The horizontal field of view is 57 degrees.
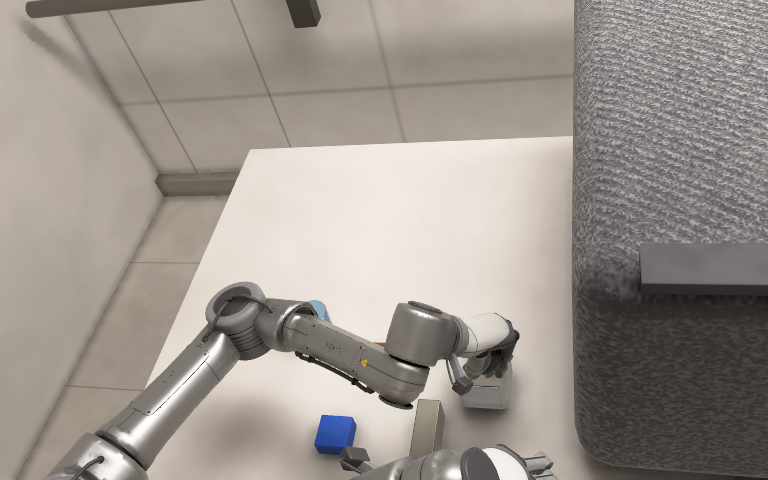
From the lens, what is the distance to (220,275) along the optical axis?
1618 millimetres

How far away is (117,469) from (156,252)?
218.9 cm

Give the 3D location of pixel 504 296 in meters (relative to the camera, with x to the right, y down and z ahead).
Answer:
(0.242, 0.113, 1.414)

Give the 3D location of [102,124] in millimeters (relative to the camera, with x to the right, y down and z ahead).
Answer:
(-1151, -472, 2882)

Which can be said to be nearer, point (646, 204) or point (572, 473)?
point (646, 204)

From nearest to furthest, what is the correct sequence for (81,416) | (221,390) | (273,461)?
(273,461) → (221,390) → (81,416)

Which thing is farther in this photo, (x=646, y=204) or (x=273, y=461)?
(x=273, y=461)

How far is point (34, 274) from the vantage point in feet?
8.28

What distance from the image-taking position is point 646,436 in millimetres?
1009

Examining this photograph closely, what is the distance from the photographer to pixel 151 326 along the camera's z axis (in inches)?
109.38

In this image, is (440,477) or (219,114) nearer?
(440,477)

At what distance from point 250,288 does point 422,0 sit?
1521mm

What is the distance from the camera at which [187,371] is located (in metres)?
1.08

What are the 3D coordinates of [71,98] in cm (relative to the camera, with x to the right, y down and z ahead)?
(-120.1, -54.4, 270.8)

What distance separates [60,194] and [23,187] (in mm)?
183

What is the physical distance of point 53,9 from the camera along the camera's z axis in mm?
2329

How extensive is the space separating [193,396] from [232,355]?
9.0 cm

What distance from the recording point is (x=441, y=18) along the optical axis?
2389 millimetres

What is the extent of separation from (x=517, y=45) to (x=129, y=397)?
6.125 ft

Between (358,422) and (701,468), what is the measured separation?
575 millimetres

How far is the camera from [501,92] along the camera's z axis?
2.58 metres

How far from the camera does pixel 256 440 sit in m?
1.31

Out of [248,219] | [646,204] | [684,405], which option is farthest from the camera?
[248,219]
